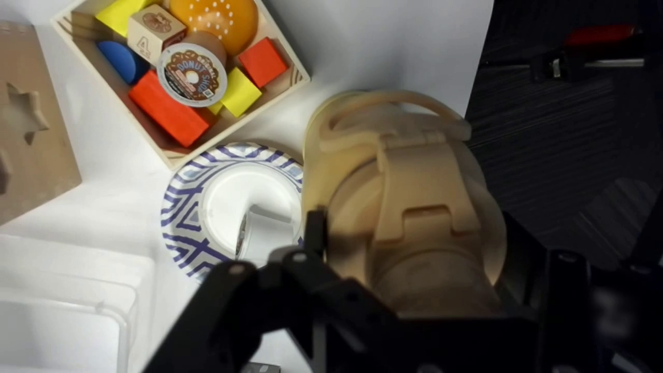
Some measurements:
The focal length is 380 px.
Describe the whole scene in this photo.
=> A white surface holds a wooden tray of colorful blocks and a coffee pod, next to a round white dish with a blue geometric pattern around its rim. A large beige plastic object is close to the camera, with dark gripper parts along the bottom. A clear or white plastic container and a wooden piece with a star-shaped hole are on the left, and the area to the right is dark.
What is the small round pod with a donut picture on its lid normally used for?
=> Brewing a cup of coffee
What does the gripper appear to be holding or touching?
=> A beige plastic object with a handle-like loop
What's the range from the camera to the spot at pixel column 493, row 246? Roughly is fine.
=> about 13 cm
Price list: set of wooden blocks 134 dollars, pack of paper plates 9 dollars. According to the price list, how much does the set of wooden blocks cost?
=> The set of wooden blocks costs 134 dollars.
